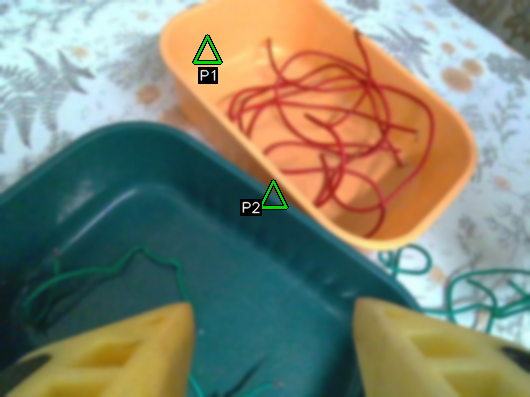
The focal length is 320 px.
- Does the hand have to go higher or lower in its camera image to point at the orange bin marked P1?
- Go up.
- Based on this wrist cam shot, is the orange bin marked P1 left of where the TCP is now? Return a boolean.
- true
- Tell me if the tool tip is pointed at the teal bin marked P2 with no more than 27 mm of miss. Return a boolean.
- true
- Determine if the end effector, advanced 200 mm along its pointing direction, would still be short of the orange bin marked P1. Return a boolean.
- true
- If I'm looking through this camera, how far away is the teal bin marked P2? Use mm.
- Looks like 195 mm.
